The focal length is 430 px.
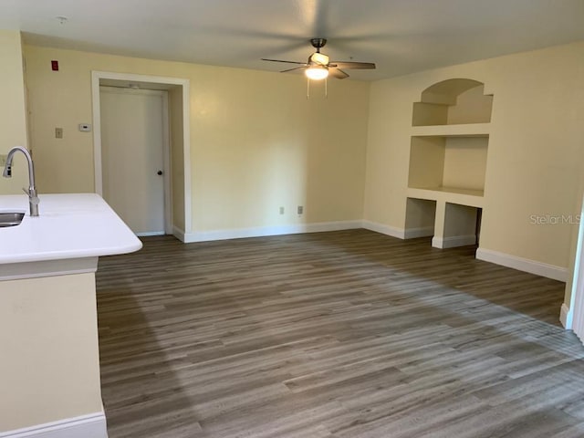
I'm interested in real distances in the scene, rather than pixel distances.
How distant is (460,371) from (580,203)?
169 centimetres

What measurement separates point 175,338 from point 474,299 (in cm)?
264

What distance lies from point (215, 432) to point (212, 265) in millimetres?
2905

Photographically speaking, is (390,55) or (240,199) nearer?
(390,55)

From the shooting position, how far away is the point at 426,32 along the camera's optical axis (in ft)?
13.0

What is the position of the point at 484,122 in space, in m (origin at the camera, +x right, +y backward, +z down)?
(2.70, -6.00, -1.35)

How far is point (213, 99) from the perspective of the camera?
5.84 m

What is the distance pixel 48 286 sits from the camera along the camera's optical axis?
1697mm

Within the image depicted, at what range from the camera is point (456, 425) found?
6.76 feet

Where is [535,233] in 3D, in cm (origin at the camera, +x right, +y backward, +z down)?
(267, -469, 16)

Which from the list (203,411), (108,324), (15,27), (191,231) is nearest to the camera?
(203,411)

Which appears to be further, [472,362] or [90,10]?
[90,10]

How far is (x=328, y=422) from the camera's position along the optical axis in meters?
2.07

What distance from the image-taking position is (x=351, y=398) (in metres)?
2.28

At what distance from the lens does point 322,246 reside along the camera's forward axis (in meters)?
5.86

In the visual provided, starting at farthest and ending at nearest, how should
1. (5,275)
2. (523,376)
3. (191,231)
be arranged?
(191,231)
(523,376)
(5,275)

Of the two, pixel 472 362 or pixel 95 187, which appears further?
pixel 95 187

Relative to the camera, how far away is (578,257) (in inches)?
119

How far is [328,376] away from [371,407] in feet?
1.18

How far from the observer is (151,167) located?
6305mm

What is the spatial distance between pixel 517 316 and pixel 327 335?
166cm

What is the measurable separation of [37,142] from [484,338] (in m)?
5.06

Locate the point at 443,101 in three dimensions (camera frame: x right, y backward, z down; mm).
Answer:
(2241, -6297, -1730)
